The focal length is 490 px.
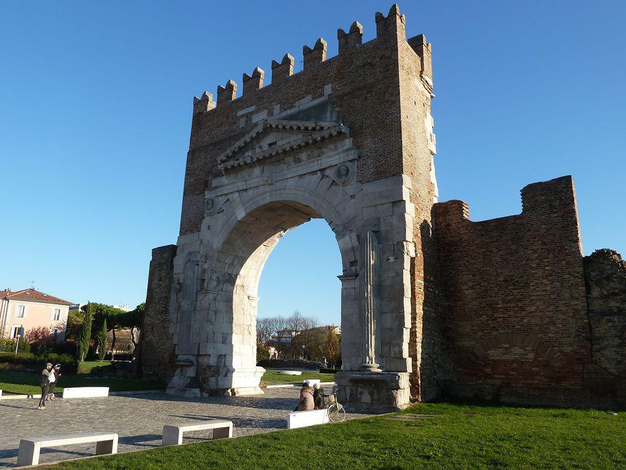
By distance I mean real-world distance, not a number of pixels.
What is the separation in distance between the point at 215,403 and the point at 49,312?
161ft

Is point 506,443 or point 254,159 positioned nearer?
point 506,443

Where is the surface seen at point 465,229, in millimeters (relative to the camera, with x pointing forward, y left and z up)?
(13632, -4205, 146)

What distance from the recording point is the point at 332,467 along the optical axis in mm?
5695

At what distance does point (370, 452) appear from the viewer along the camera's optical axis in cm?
641

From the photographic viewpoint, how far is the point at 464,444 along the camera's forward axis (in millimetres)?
6744

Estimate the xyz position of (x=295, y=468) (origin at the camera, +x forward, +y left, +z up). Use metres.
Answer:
(5.62, 0.20, -2.66)

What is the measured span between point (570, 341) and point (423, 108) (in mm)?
7641

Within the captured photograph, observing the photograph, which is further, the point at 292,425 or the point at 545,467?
the point at 292,425

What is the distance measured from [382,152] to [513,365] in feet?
20.7

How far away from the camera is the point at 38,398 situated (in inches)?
511

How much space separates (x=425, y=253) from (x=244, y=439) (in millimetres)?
7641

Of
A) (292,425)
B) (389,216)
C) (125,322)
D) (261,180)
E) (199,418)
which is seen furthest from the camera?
(125,322)

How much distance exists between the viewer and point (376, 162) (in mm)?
13260

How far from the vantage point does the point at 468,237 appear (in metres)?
13.5

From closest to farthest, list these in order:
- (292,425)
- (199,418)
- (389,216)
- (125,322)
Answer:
(292,425) → (199,418) → (389,216) → (125,322)

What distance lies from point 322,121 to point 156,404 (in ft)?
29.6

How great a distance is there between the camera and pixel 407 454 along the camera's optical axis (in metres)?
6.23

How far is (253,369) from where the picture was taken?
16847 millimetres

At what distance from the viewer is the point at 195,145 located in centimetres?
1863

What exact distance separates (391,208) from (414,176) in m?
1.41

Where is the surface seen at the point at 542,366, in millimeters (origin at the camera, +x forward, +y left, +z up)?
(11707, -5440, -3106)
